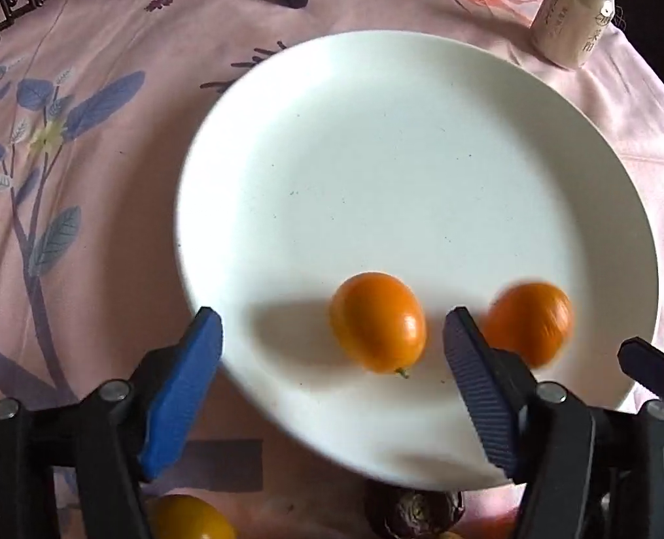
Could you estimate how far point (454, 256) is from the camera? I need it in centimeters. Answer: 19.7 centimeters.
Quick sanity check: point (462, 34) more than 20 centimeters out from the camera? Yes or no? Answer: Yes.
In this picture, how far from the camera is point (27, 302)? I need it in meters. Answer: 0.163 meters.
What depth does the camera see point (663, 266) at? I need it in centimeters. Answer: 21.1 centimeters.
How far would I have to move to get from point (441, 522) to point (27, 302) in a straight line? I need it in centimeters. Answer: 21.6 centimeters.
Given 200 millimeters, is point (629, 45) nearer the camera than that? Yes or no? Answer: No.
